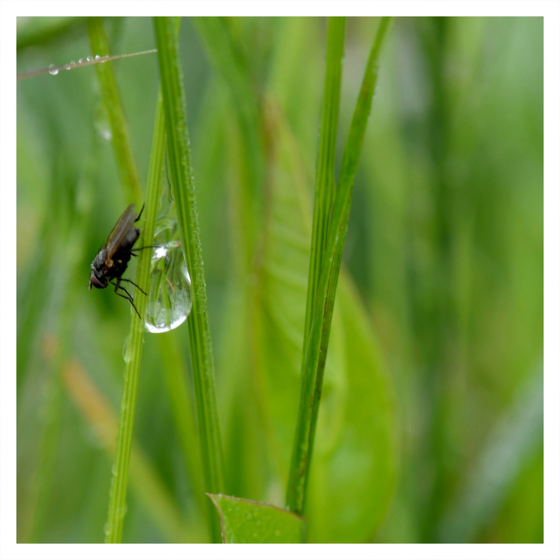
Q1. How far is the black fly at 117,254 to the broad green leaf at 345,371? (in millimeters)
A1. 21 millimeters.

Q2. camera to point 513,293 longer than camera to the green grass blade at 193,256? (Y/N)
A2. Y.

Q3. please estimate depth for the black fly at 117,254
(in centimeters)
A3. 5.9 centimeters.

